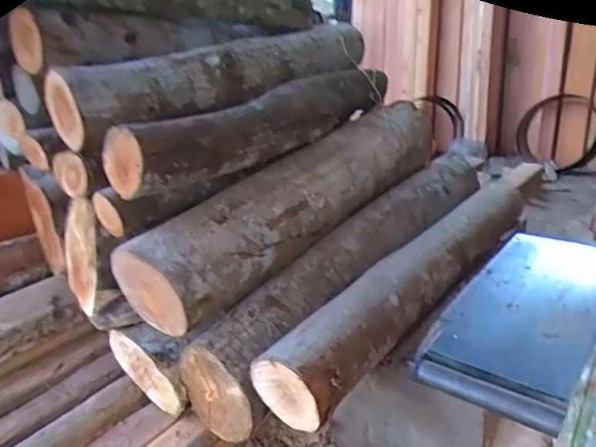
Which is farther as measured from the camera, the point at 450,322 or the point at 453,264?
the point at 453,264

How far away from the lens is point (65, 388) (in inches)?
50.40

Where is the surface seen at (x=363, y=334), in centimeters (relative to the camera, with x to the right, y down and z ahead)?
(13.7, 23.3, 103.4)

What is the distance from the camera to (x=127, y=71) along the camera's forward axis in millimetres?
1052

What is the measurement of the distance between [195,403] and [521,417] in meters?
0.706

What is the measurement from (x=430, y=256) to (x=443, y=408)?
372 millimetres

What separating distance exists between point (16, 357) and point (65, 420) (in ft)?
0.772

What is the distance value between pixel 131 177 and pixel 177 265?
8.07 inches

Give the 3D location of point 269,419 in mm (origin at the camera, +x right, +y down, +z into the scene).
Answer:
(-79, 539, 1350)

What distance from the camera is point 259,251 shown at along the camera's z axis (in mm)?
1103

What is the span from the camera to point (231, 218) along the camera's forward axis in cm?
112.0

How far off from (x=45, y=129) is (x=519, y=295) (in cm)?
122.6

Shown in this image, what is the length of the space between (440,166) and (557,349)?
0.853 metres

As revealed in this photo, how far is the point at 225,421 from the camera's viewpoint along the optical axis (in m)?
1.126

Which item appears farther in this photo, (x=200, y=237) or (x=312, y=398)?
(x=200, y=237)

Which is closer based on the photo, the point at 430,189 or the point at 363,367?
the point at 363,367

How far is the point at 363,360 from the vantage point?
102.3 centimetres

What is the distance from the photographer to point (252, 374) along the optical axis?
1002 millimetres

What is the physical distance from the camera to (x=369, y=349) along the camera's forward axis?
1.044 metres

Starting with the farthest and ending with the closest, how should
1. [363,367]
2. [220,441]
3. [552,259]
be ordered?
[552,259] > [220,441] > [363,367]

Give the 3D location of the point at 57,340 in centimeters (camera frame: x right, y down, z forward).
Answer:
(-66.6, 32.3, 135.8)

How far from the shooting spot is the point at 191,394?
1144 millimetres

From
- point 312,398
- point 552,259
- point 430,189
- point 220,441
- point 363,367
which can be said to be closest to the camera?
point 312,398
